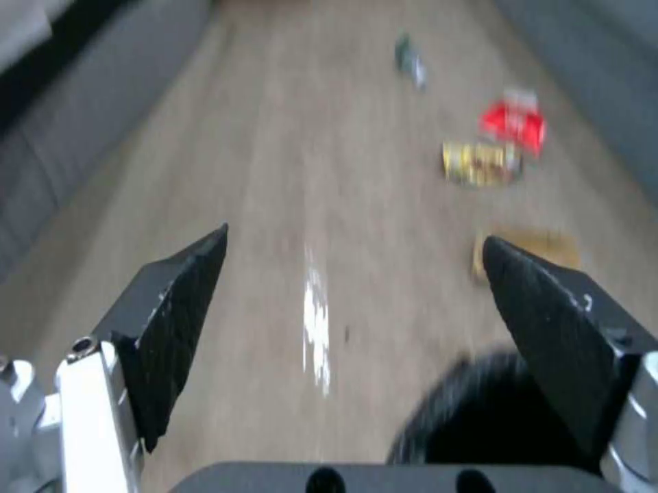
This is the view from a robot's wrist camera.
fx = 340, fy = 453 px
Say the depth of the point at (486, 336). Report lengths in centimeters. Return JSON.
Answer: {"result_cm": 56.2}
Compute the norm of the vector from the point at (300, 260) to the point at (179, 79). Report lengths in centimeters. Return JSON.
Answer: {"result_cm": 73.0}
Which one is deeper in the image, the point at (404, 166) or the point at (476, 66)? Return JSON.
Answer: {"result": "point at (476, 66)"}
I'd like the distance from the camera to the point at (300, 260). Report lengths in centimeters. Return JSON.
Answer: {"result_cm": 65.5}
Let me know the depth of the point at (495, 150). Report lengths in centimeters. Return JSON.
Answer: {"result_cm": 82.1}
